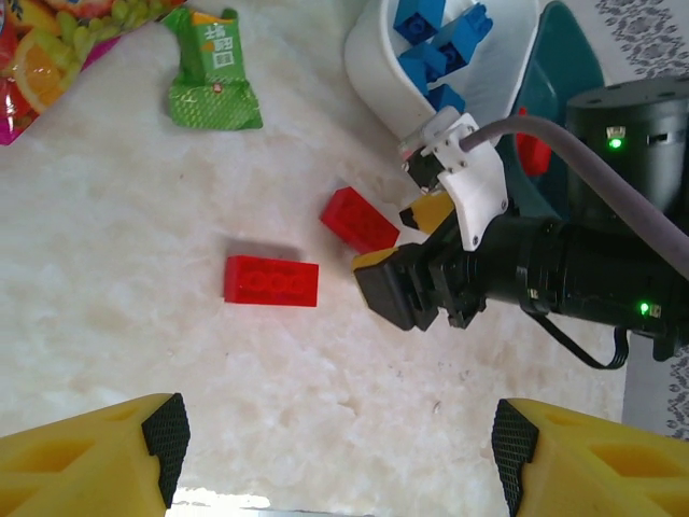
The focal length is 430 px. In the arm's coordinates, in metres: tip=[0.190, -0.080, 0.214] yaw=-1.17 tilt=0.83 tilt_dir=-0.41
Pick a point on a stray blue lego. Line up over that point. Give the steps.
Stray blue lego: at (417, 24)
Spot straight below the gripper: (129, 338)
Offset right in the picture: about 0.229 m
Offset up in the picture: about 0.281 m
Picture right, in the arm's axes = (cos(yaw), sin(yaw)) = (cos(-1.17), sin(-1.17)) = (0.390, -0.921)
Picture up, in the arm's axes = (-sin(yaw), cos(yaw)) = (0.921, 0.390)
Move = offset right * picture right + offset up * picture up = 0.229 * (0.390, -0.921) + 0.281 * (0.921, 0.390) = (0.348, -0.101) m
Target = tip + move = (0.190, -0.080) + (0.348, -0.101) = (0.538, -0.181) m
Distance to move = sqrt(0.348^2 + (-0.101)^2) = 0.362 m
Already lined up (within 0.02 m)? 0.362 >= 0.02, so no
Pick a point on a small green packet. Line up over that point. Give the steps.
Small green packet: at (211, 96)
Spot straight below the gripper: (129, 338)
Offset right in the picture: about 0.040 m
Offset up in the picture: about 0.158 m
Picture right, in the arm's axes = (cos(yaw), sin(yaw)) = (cos(-1.17), sin(-1.17)) = (0.390, -0.921)
Picture up, in the arm's axes = (-sin(yaw), cos(yaw)) = (0.921, 0.390)
Move = offset right * picture right + offset up * picture up = 0.040 * (0.390, -0.921) + 0.158 * (0.921, 0.390) = (0.161, 0.025) m
Target = tip + move = (0.190, -0.080) + (0.161, 0.025) = (0.351, -0.055) m
Distance to move = sqrt(0.161^2 + 0.025^2) = 0.163 m
Already lined up (within 0.02 m)? 0.163 >= 0.02, so no
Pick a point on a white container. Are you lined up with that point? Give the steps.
White container: at (489, 81)
Spot straight below the gripper: (129, 338)
Offset right in the picture: about 0.322 m
Offset up in the picture: about 0.249 m
Picture right, in the arm's axes = (cos(yaw), sin(yaw)) = (cos(-1.17), sin(-1.17)) = (0.390, -0.921)
Picture up, in the arm's axes = (-sin(yaw), cos(yaw)) = (0.921, 0.390)
Move = offset right * picture right + offset up * picture up = 0.322 * (0.390, -0.921) + 0.249 * (0.921, 0.390) = (0.355, -0.199) m
Target = tip + move = (0.190, -0.080) + (0.355, -0.199) = (0.545, -0.279) m
Distance to move = sqrt(0.355^2 + (-0.199)^2) = 0.407 m
Lined up (within 0.02 m)? 0.407 >= 0.02, so no
